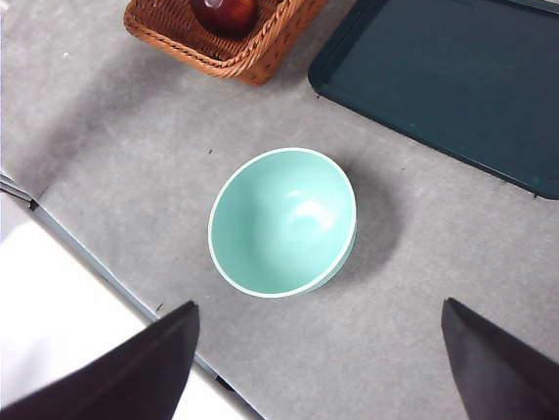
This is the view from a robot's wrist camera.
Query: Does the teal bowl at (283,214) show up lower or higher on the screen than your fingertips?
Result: higher
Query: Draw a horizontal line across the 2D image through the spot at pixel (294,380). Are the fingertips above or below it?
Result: above
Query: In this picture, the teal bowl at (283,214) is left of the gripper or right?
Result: left
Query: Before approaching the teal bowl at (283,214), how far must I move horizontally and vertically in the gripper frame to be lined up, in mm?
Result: left 33 millimeters, down 73 millimeters
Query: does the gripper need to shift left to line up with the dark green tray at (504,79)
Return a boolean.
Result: false
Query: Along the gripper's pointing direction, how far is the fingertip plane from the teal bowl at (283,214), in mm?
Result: 255 millimeters
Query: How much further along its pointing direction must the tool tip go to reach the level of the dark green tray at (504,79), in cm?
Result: 28.3 centimeters
